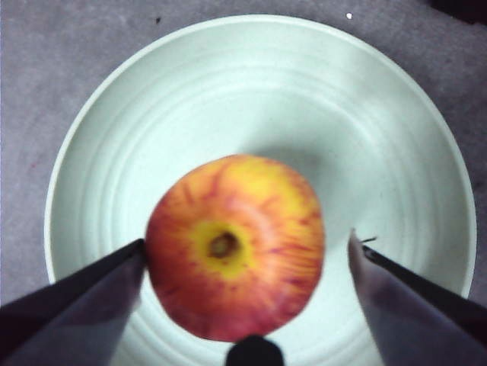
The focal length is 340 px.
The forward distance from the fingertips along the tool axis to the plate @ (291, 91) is 3 in.
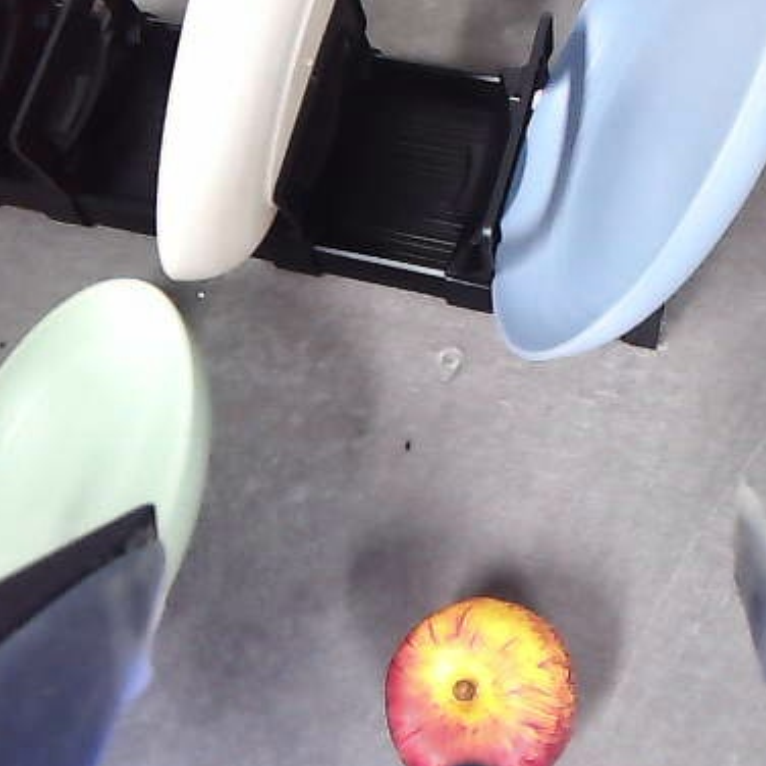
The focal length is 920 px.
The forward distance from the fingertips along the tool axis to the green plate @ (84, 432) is 11 in.
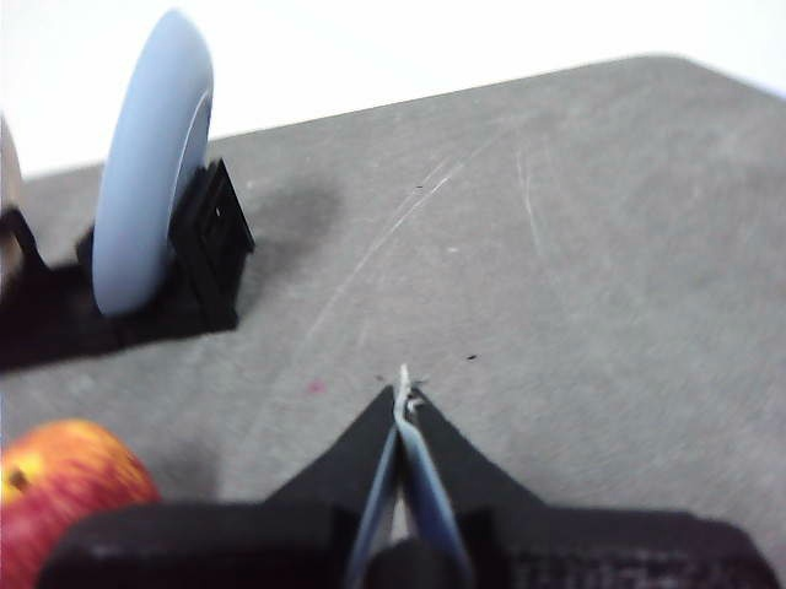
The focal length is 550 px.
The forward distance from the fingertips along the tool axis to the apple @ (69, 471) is 2 in.
